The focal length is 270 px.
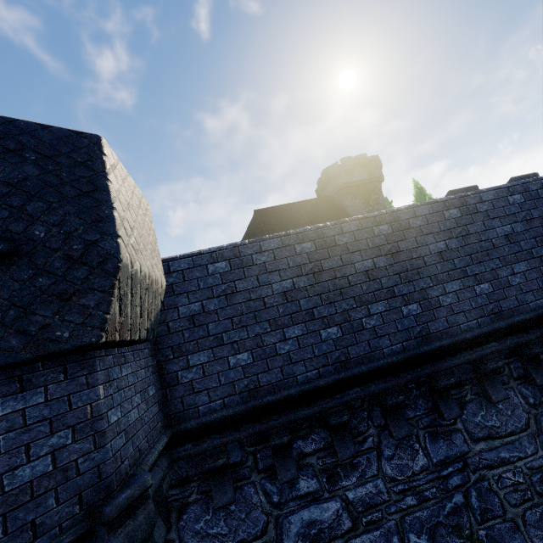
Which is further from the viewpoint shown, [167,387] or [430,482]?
[430,482]

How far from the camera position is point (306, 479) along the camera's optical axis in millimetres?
4371

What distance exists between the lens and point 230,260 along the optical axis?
4.50m

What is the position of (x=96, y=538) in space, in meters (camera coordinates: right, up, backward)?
(-1.31, -1.99, -2.03)

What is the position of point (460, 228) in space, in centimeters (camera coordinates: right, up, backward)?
(359, 81, -516)

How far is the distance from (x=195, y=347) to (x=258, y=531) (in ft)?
9.73

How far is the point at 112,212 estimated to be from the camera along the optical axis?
7.38 ft

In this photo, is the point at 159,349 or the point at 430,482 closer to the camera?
the point at 159,349

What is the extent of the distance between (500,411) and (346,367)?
3237 millimetres

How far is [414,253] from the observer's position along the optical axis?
4934mm

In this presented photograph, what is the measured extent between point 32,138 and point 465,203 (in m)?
6.54

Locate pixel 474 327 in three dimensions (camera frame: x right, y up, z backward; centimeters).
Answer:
(356, -97, -475)

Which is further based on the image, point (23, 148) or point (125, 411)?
point (125, 411)

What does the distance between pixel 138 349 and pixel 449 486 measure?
18.1 ft

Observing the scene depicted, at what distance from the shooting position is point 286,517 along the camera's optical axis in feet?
13.9

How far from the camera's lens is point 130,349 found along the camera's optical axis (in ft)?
10.6

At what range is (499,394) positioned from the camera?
4863 millimetres

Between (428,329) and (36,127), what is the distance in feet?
18.7

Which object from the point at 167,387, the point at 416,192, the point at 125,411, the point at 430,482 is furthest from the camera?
the point at 416,192

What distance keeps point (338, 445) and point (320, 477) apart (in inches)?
23.5

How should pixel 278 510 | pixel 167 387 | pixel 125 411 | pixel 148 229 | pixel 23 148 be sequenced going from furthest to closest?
pixel 278 510 > pixel 167 387 > pixel 148 229 > pixel 125 411 > pixel 23 148

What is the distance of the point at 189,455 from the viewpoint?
12.7 ft

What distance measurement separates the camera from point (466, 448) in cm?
477
